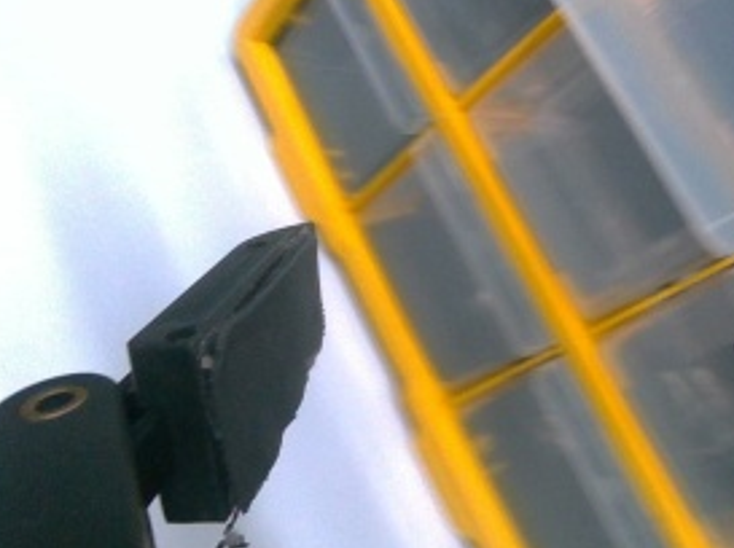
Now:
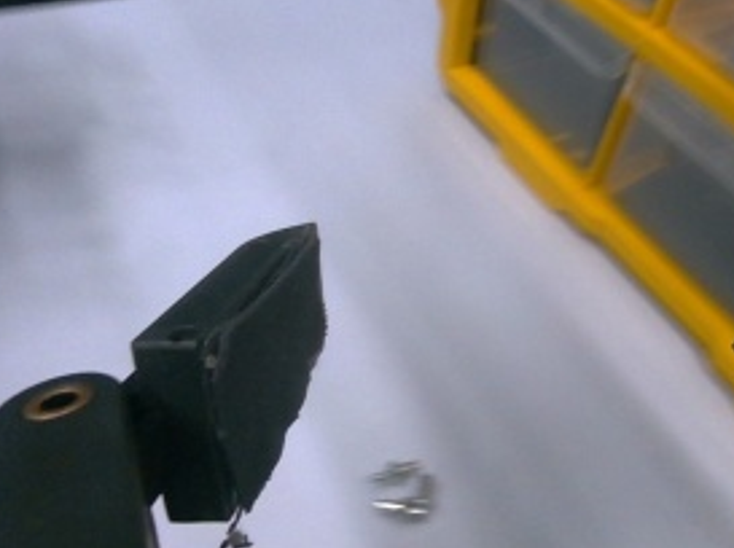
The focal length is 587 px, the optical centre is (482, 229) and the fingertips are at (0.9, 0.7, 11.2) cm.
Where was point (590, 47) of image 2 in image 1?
[397, 97]
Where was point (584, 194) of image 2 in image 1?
[341, 215]
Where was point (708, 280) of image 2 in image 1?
[420, 323]
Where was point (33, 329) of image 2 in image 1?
out of view
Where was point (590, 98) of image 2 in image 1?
[378, 137]
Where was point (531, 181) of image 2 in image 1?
[292, 182]
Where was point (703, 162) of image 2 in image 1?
[455, 234]
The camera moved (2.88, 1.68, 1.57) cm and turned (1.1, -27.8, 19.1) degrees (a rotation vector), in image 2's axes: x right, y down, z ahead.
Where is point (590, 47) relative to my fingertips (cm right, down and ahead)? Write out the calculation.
In image 1: (397, 97)
Lens distortion: small
Corrected for the turn = (397, 97) rotated by (-1.1, 27.8, -19.1) degrees = (645, 92)
Shift in x = 645 - 590 = 55 px
Pixels from centre = 645 - 482 = 163 px
Depth = (focal length × move right - pixels from centre × move ahead) / shift = (587 × 2.88 - 163 × 1.57) / 55 = (1690.56 - 255.91) / 55 = 1434.65 / 55 = 26.1 cm
Right of the camera = (x - centre x) × depth / focal length = (590 - 482) × 26.1 / 587 = 4.8 cm
Down from the camera = (y - centre y) × depth / focal length = (47 - 229) × 26.1 / 587 = -8.1 cm
From the fingertips = (right, down, depth) - fingertips = (4.8, -8.1, 26.1) - (0.9, 0.7, 11.2) = (3.9, -8.8, 14.9) cm
Between the fingers? no
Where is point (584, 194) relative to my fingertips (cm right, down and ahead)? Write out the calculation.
In image 1: (341, 215)
Lens distortion: small
Corrected for the turn = (341, 215) rotated by (-1.1, 27.8, -19.1) degrees = (631, 225)
Shift in x = 631 - 584 = 47 px
Pixels from centre = 631 - 482 = 149 px
Depth = (focal length × move right - pixels from centre × move ahead) / shift = (587 × 2.88 - 149 × 1.57) / 47 = (1690.56 - 233.93) / 47 = 1456.63 / 47 = 31.0 cm
Right of the camera = (x - centre x) × depth / focal length = (584 - 482) × 31.0 / 587 = 5.4 cm
Down from the camera = (y - centre y) × depth / focal length = (194 - 229) × 31.0 / 587 = -1.8 cm
From the fingertips = (right, down, depth) - fingertips = (5.4, -1.8, 31.0) - (0.9, 0.7, 11.2) = (4.5, -2.5, 19.8) cm
Between the fingers? no
